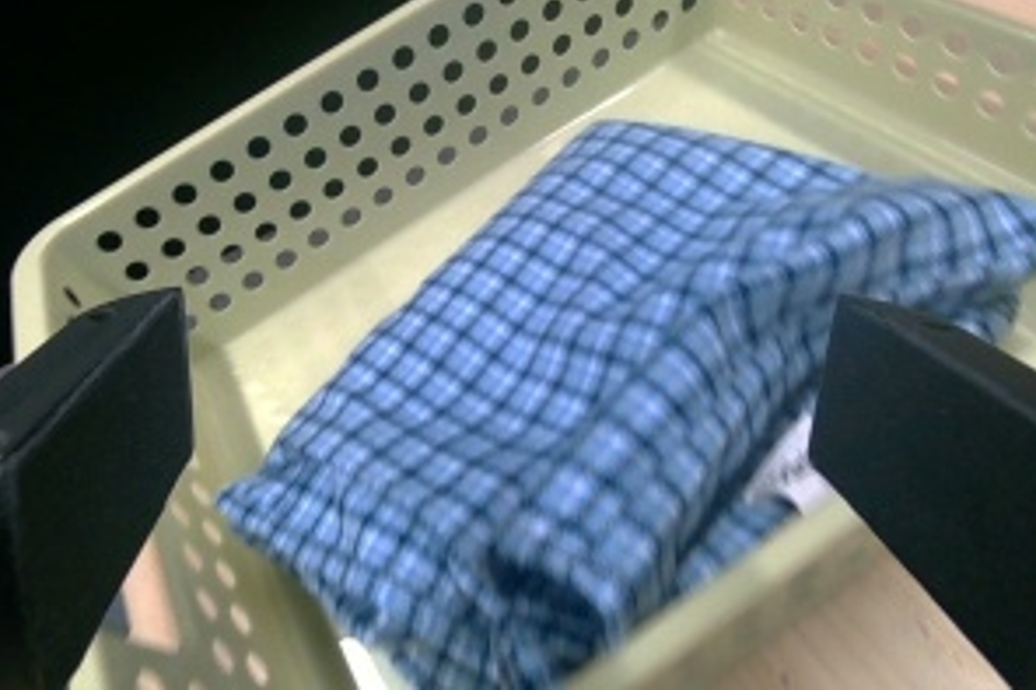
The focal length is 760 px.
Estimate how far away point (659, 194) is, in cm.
23.4
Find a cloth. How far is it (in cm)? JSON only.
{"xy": [659, 218], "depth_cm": 22.7}
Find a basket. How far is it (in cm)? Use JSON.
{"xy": [687, 8], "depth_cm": 31.7}
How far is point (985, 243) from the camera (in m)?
0.175
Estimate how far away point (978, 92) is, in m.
0.236
